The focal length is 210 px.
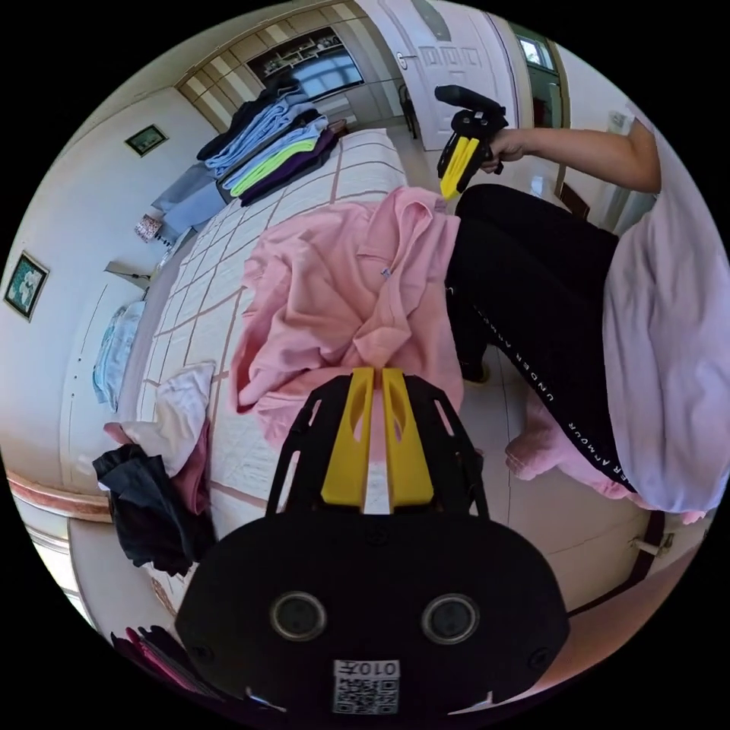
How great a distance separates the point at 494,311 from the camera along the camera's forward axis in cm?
25.6

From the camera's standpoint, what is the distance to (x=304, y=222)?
0.330 metres

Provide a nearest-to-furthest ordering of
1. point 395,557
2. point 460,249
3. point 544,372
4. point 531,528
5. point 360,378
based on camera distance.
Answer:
point 395,557 → point 360,378 → point 544,372 → point 460,249 → point 531,528

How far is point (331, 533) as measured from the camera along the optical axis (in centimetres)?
4.7

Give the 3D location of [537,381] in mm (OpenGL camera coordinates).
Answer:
(228, -13, -231)

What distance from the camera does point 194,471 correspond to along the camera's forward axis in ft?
0.749

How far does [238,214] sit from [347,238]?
2.064 ft

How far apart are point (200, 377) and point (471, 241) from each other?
47.6 centimetres

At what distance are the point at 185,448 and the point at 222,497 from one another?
8.8 cm

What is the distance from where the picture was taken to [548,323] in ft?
0.663

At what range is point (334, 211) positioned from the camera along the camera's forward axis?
1.010 feet

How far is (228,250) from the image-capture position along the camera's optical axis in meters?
0.456

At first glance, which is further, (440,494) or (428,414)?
(428,414)

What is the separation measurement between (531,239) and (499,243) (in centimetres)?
5.3

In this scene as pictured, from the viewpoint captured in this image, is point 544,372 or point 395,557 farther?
point 544,372

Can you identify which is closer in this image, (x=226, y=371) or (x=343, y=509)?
(x=343, y=509)

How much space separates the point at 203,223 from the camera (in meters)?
1.263

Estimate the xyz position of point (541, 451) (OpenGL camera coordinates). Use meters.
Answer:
(0.320, -0.146, -0.299)

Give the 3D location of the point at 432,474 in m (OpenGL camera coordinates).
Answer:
(0.022, -0.035, -0.067)

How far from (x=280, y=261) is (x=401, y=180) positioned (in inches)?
12.18

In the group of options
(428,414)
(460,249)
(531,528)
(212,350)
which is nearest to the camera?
(428,414)

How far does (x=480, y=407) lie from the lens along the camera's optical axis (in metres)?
0.643

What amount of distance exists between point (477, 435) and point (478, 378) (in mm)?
187
